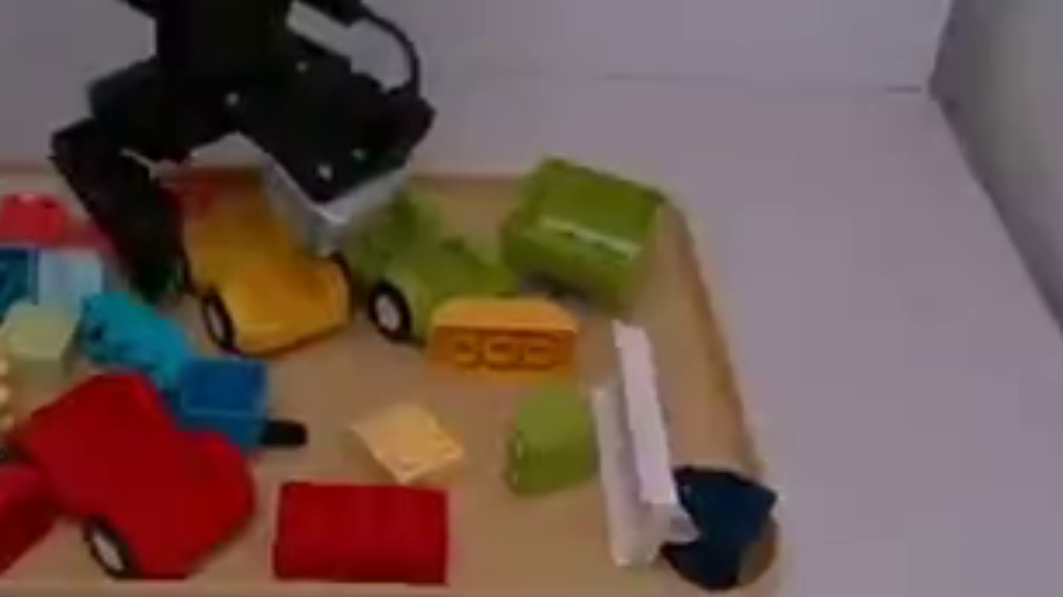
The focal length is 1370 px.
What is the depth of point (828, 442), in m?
0.588
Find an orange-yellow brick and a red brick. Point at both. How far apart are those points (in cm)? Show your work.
Orange-yellow brick: at (505, 338), depth ≈ 58.9 cm
Red brick: at (359, 532), depth ≈ 50.4 cm
Difference across the image ≈ 8.8 cm
Depth difference = 58.9 - 50.4 = 8.5 cm
Distance = sqrt(difference across the image^2 + depth difference^2) = sqrt(8.8^2 + 8.5^2) = 12.2 cm
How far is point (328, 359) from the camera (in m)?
0.606
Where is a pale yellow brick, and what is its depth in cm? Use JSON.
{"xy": [411, 439], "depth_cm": 54.6}
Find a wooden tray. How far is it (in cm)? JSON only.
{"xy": [237, 591], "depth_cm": 49.6}
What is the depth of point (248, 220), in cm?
64.9
